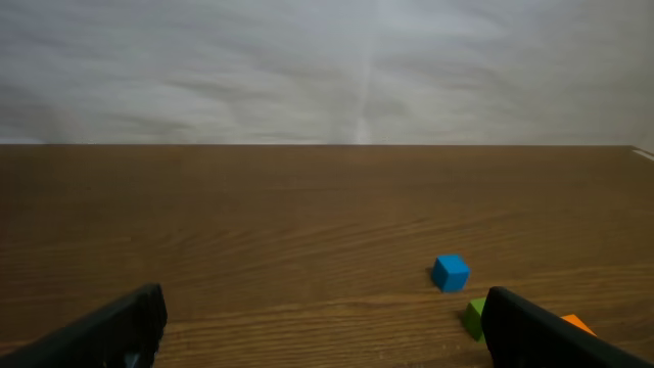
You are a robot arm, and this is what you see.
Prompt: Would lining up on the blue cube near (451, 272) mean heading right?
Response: Yes.

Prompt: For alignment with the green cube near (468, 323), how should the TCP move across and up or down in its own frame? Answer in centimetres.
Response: 13.0 cm to the right, 18.1 cm down.

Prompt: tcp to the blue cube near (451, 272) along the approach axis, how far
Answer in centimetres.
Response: 20.2 cm.

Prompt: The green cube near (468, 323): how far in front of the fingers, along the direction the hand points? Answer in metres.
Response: 0.156 m.

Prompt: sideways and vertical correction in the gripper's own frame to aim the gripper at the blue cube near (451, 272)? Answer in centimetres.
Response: 12.3 cm to the right, 15.9 cm down.

